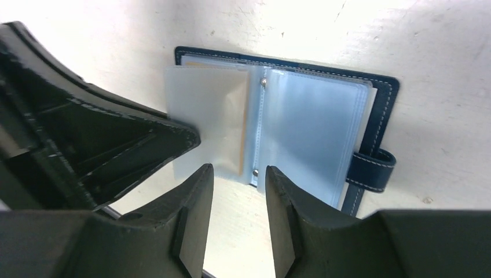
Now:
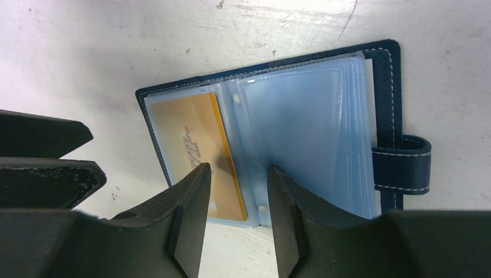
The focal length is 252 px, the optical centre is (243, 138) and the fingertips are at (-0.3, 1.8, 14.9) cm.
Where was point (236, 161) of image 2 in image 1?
[246, 129]
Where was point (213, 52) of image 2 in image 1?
[233, 34]
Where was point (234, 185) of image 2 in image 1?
[239, 147]
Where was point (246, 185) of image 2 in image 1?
[249, 151]
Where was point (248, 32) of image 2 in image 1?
[263, 17]
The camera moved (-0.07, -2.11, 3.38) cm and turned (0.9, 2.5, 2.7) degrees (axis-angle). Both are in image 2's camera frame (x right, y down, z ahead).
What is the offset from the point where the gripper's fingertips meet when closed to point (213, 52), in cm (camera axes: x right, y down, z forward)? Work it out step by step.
In image 1: (233, 34)
Lens distortion: small
Corrected for the turn = (233, 34) rotated by (-0.9, -2.5, -2.7) degrees = (217, 39)
Disparity in y = 39 - 52 = -13 px
Pixels from centre = 39 - 138 = -99 px
Depth = (focal length * move down - pixels from centre * move ahead) / disparity = (252 * (-2.11) - (-99) * 3.38) / (-13) = (-531.72 - (-334.62)) / (-13) = -197.1 / (-13) = 15.2 cm
Right of the camera = (x - centre x) * depth / focal length = (213 - 243) * 15.2 / 252 = -1.8 cm
Down from the camera = (y - centre y) * depth / focal length = (52 - 138) * 15.2 / 252 = -5.2 cm
Offset = (right, down, depth) - fingertips = (-1.8, -5.2, 15.2) - (-0.3, 1.8, 14.9) = (-1.5, -7.0, 0.3) cm
Between the fingers? no
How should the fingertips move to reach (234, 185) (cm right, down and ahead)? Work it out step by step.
In image 1: (239, 147)
Lens distortion: small
Corrected for the turn = (239, 147) rotated by (-0.9, -2.5, -2.7) degrees = (229, 151)
Disparity in y = 151 - 185 = -34 px
Pixels from centre = 151 - 138 = 13 px
Depth = (focal length * move down - pixels from centre * move ahead) / disparity = (252 * (-2.11) - 13 * 3.38) / (-34) = (-531.72 - 43.94) / (-34) = -575.66 / (-34) = 16.9 cm
Right of the camera = (x - centre x) * depth / focal length = (234 - 243) * 16.9 / 252 = -0.6 cm
Down from the camera = (y - centre y) * depth / focal length = (185 - 138) * 16.9 / 252 = 3.2 cm
Offset = (right, down, depth) - fingertips = (-0.6, 3.2, 16.9) - (-0.3, 1.8, 14.9) = (-0.3, 1.4, 2.0) cm
Between the fingers? no
